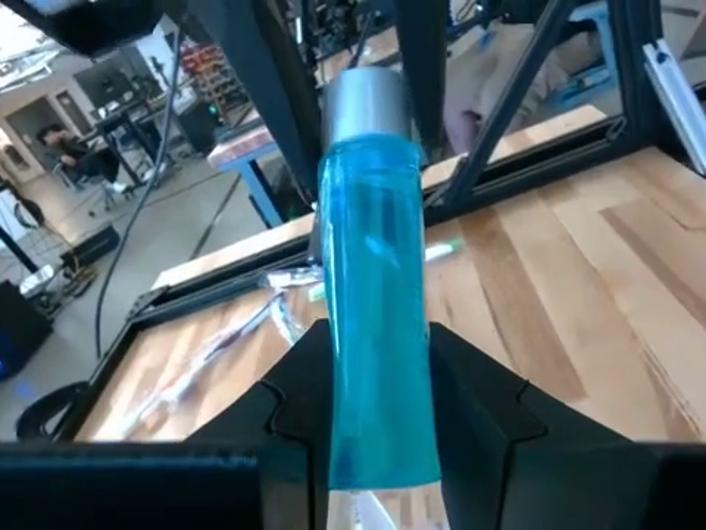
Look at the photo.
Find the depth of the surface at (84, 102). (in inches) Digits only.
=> 182.1
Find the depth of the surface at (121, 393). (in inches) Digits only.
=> 24.5
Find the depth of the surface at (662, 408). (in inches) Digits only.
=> 12.2
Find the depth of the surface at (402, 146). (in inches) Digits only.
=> 4.3
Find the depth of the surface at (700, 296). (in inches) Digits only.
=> 14.5
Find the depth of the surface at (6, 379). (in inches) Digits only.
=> 128.4
